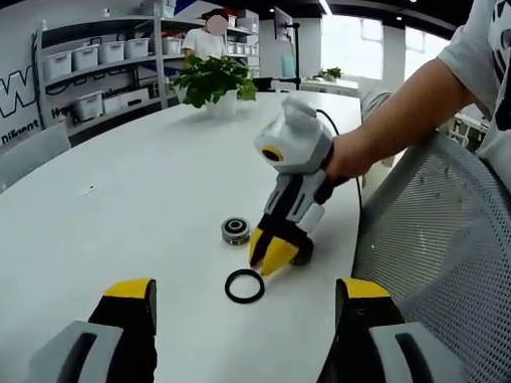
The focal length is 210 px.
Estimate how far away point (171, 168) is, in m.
0.509
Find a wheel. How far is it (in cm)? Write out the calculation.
Pixel: (304, 255)
Edges: (297, 265), (312, 242)
Apparent size = sqrt((312 - 297)^2 + (265 - 242)^2) = 27 px
Actual size ≈ 3.5 cm
Distance = focal length * actual size / apparent size = 210 * 3.5 / 27 = 27.2 cm
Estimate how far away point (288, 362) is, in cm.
15.3
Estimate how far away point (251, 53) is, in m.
3.984
